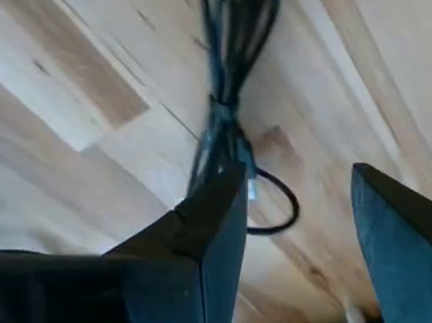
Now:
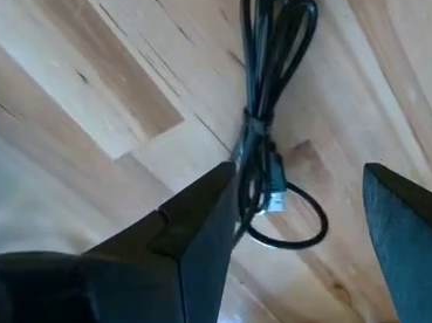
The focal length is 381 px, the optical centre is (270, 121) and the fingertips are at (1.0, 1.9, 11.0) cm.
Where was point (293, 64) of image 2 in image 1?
[257, 48]
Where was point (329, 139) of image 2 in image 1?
[298, 124]
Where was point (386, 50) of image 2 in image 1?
[352, 32]
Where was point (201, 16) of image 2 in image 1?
[163, 1]
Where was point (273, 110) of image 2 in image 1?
[239, 95]
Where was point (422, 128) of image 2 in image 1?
[390, 109]
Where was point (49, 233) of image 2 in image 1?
[17, 230]
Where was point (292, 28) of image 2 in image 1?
[255, 11]
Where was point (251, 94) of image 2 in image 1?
[215, 79]
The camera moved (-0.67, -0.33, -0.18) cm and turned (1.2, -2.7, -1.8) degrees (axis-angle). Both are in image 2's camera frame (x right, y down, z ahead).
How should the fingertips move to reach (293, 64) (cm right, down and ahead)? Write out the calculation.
Match in image 1: (257, 48)
Lens distortion: small
With the camera's turn undone = (257, 48) rotated by (-1.2, 2.7, 1.8) degrees = (277, 56)
Disparity in x = 277 − 293 = -16 px
Pixels from centre = 277 − 270 = 7 px
Depth = (focal length × move right − pixels from centre × move ahead) / disparity = (381 × (-0.67) − 7 × (-0.18)) / (-16) = (-255.27 − (-1.26)) / (-16) = -254.01 / (-16) = 15.9 cm
Right of the camera = (x − centre x) × depth / focal length = (293 − 270) × 15.9 / 381 = 1.0 cm
Down from the camera = (y − centre y) × depth / focal length = (64 − 121) × 15.9 / 381 = -2.4 cm
From the fingertips = (right, down, depth) − fingertips = (1.0, -2.4, 15.9) − (1.0, 1.9, 11.0) = (0.0, -4.3, 4.9) cm
Is that point where the fingertips would close? no
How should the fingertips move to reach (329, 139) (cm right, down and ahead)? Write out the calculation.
Match in image 1: (298, 124)
Lens distortion: small
With the camera's turn undone = (298, 124) rotated by (-1.2, 2.7, 1.8) degrees = (316, 133)
Disparity in x = 316 − 329 = -13 px
Pixels from centre = 316 − 270 = 46 px
Depth = (focal length × move right − pixels from centre × move ahead) / disparity = (381 × (-0.67) − 46 × (-0.18)) / (-13) = (-255.27 − (-8.28)) / (-13) = -246.99 / (-13) = 19.0 cm
Right of the camera = (x − centre x) × depth / focal length = (329 − 270) × 19.0 / 381 = 2.9 cm
Down from the camera = (y − centre y) × depth / focal length = (139 − 121) × 19.0 / 381 = 0.9 cm
From the fingertips = (right, down, depth) − fingertips = (2.9, 0.9, 19.0) − (1.0, 1.9, 11.0) = (1.9, -1.0, 8.0) cm
Is that point where the fingertips would close? no
